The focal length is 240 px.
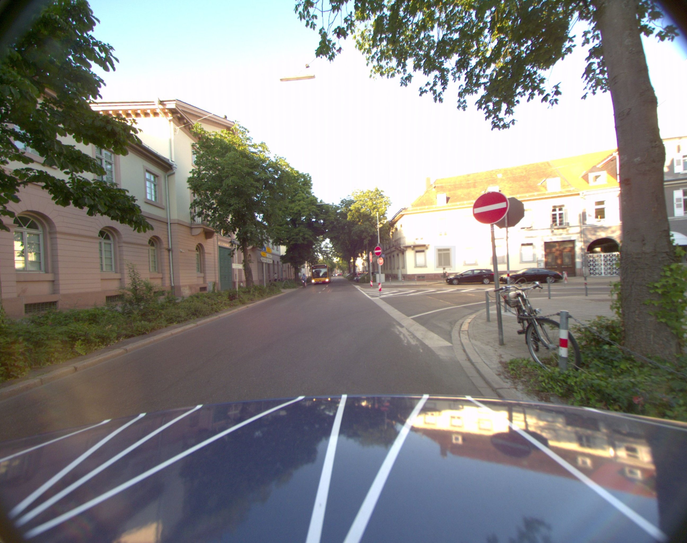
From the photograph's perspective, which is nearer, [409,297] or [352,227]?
[409,297]

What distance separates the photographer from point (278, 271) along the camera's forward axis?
4748 cm

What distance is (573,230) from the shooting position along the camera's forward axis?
2379cm

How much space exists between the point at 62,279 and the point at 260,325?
9572 mm

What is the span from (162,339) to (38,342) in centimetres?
236

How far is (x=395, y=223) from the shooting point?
34.4 metres

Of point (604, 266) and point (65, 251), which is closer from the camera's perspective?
point (65, 251)

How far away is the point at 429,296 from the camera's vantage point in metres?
14.7

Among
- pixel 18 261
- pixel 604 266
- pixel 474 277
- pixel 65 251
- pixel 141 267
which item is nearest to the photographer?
pixel 18 261

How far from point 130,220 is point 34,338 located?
9.89 ft

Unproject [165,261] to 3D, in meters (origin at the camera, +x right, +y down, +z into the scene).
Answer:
(-12.21, -0.89, 16.41)

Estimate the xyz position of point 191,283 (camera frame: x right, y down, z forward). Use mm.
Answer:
(-11591, 705, 18241)

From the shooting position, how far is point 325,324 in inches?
304

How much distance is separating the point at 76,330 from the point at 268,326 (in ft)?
15.7

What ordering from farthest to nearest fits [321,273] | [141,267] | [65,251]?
[321,273]
[141,267]
[65,251]

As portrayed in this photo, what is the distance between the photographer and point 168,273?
16.6m

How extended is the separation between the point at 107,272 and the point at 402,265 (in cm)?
2792

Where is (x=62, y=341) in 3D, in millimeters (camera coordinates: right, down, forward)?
(-6005, 1440, 5134)

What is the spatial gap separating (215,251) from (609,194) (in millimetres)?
37224

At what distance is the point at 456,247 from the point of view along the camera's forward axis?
2755 centimetres

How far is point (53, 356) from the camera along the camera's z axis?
15.8 ft

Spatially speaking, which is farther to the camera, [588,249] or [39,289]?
[588,249]

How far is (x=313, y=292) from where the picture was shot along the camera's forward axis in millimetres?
21011
